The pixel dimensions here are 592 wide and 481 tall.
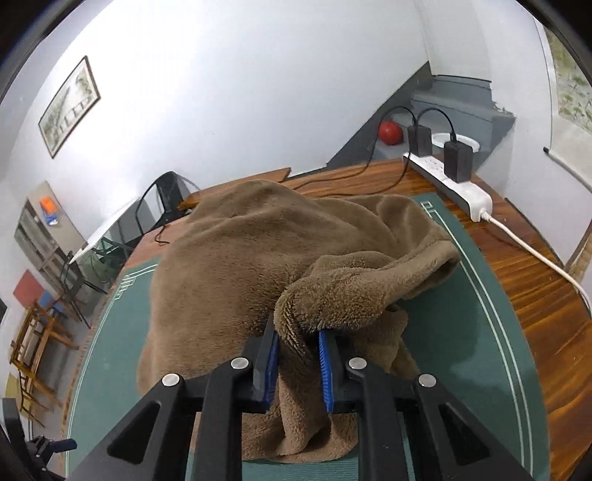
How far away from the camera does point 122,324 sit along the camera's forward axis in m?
0.358

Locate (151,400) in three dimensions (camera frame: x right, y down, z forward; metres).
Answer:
(-0.047, 0.045, 0.051)

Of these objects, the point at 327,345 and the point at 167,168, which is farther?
the point at 167,168

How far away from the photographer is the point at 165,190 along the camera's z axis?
5.649 feet

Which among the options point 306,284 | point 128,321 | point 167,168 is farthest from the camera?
point 167,168

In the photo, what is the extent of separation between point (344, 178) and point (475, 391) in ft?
1.527

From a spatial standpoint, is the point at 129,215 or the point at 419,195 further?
the point at 129,215

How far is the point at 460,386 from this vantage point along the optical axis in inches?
5.88

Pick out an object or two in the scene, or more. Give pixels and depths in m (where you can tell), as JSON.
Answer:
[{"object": "mat", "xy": [463, 333], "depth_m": 0.184}, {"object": "white power strip", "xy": [455, 185], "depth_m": 0.309}, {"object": "wooden table", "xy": [548, 292]}]

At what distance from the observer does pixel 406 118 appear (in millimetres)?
1365

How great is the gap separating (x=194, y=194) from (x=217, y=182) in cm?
23.3

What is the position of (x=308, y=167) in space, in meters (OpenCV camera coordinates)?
(0.072, -0.773, 1.784)

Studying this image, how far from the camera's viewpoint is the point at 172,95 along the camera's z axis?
4.108 feet

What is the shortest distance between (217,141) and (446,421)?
77.63 inches

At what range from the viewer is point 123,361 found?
0.941 ft

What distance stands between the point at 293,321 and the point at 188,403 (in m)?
0.059

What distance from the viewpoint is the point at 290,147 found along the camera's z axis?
1.657 m

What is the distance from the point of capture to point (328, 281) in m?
0.112
